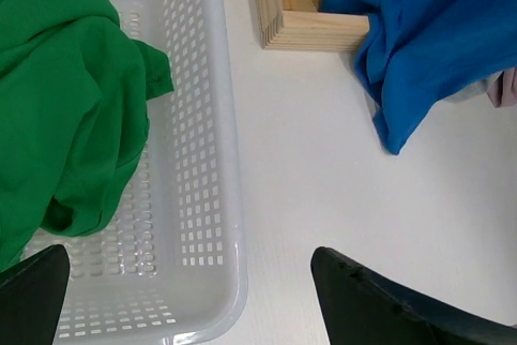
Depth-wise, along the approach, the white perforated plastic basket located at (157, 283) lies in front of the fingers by 0.103 metres.
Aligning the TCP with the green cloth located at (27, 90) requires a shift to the left.
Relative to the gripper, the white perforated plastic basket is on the left.
